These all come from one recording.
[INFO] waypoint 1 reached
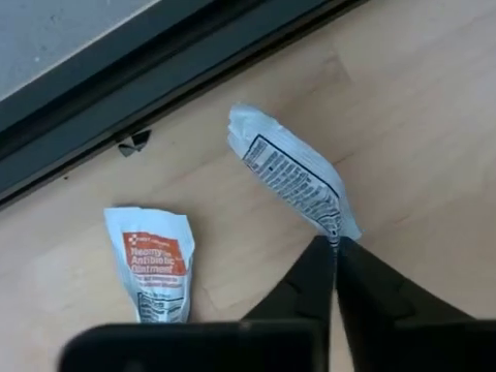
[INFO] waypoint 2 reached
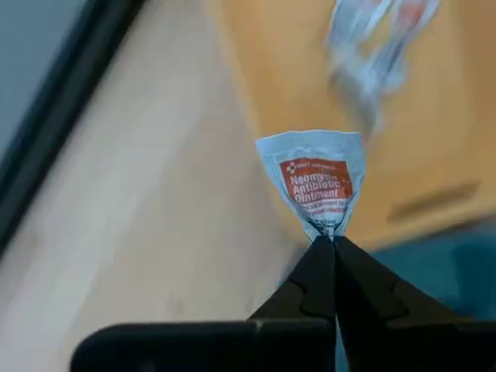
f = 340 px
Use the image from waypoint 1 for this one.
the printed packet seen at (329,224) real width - 1.7 centimeters
